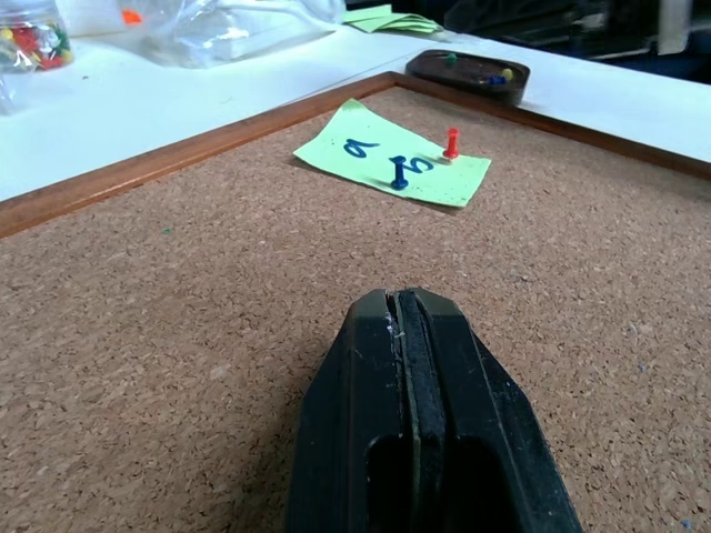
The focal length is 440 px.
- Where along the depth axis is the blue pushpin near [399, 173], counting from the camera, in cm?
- about 18 centimetres
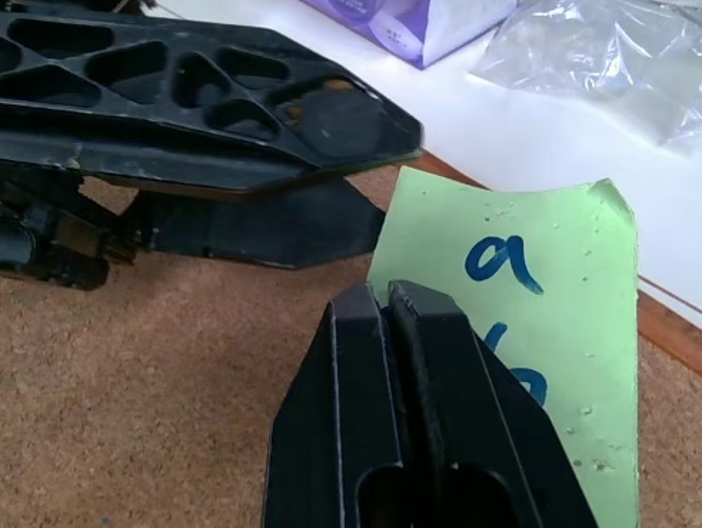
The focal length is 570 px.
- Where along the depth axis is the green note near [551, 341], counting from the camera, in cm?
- about 10 centimetres
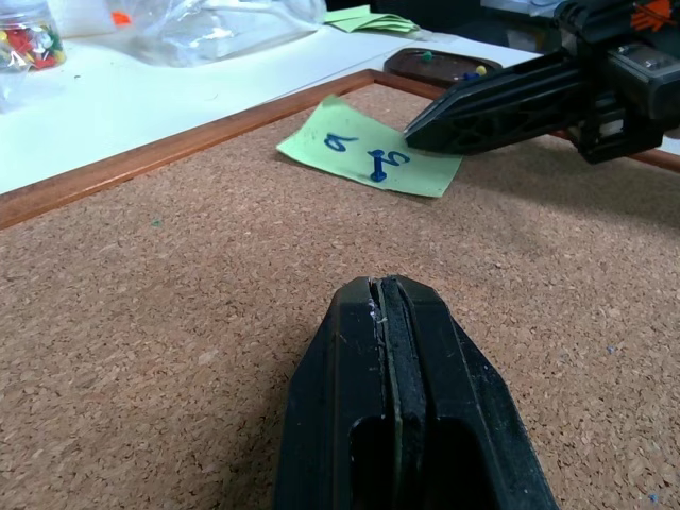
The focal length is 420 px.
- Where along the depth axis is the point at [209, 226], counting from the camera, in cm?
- about 15 centimetres
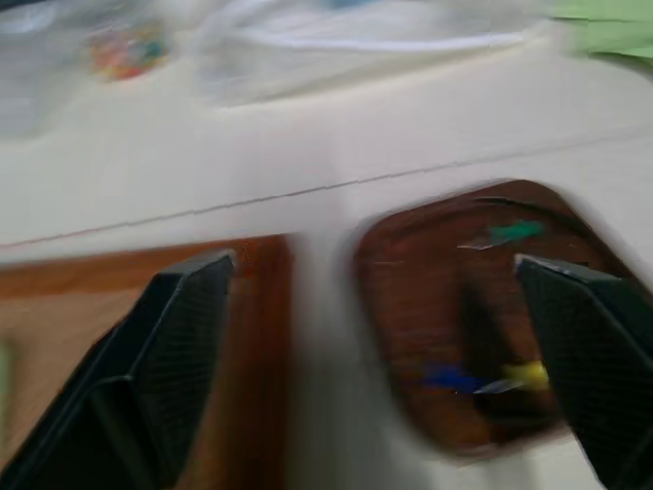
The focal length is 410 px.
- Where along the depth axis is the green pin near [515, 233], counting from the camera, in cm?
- about 16 centimetres
